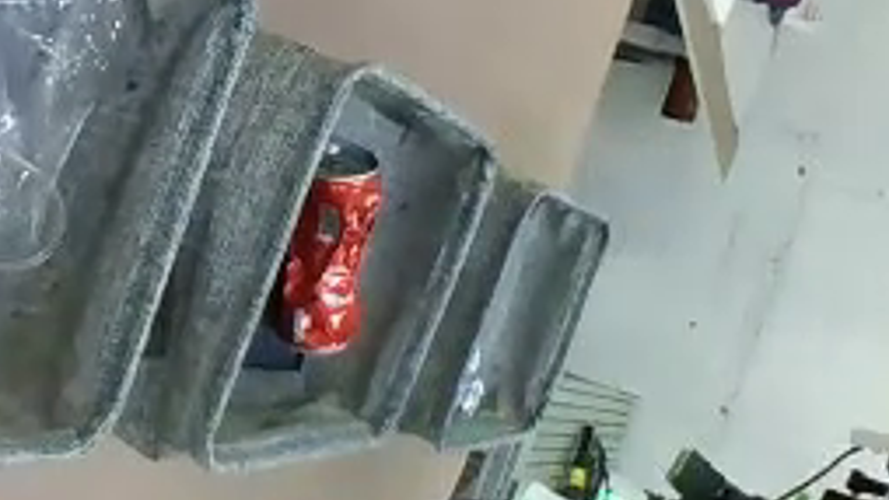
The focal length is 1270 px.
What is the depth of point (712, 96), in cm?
265.1
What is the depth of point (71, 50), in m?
0.530
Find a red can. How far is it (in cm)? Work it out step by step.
Location: (316, 295)
Endpoints: (308, 351), (348, 145)
Apparent span = √((348 − 308)² + (351 − 145)²) = 210 px
Real span ≈ 12.9 cm
Depth = focal length × real span / apparent span = 1270 × 12.9 / 210 = 78.0 cm
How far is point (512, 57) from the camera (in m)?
1.036
